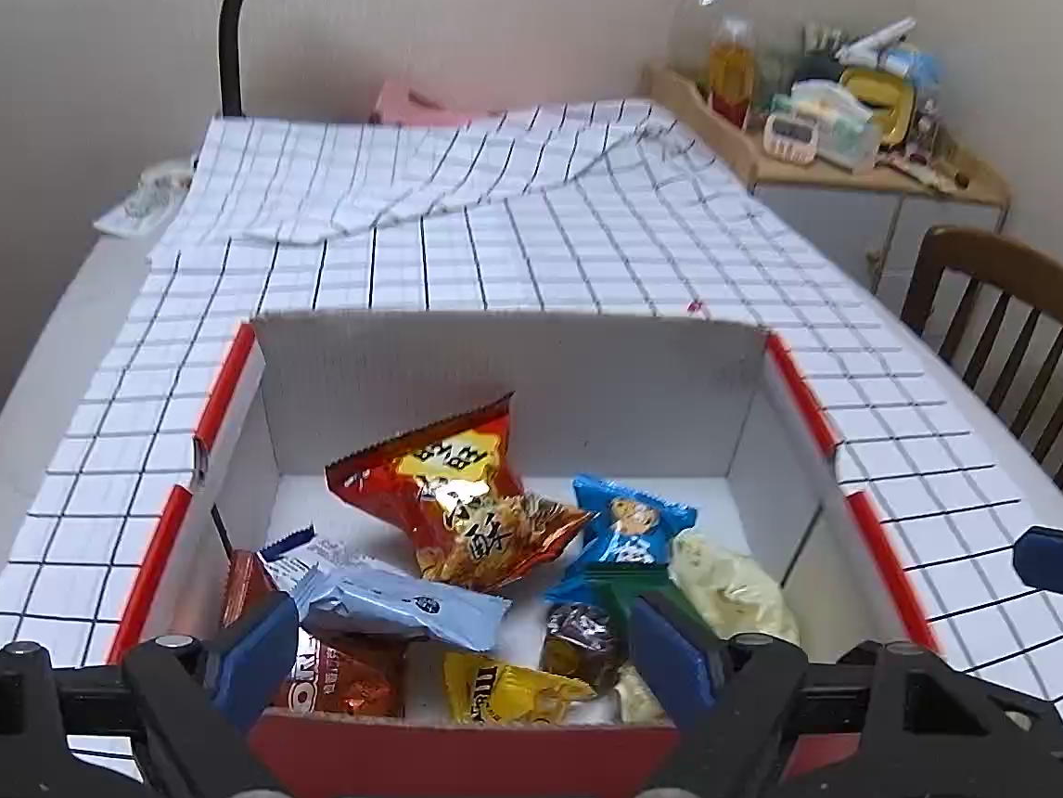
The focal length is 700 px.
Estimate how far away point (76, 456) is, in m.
0.417
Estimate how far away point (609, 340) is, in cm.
35.2
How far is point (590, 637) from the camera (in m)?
0.289
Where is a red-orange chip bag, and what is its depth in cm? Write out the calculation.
Pixel: (443, 482)
Edges: (411, 431), (514, 578)
Size in the image = sqrt((514 - 411)^2 + (578 - 431)^2) = 179 px
Physical size: about 8.8 cm
Depth = focal length * physical size / size in the image = 700 * 8.8 / 179 = 34.4 cm
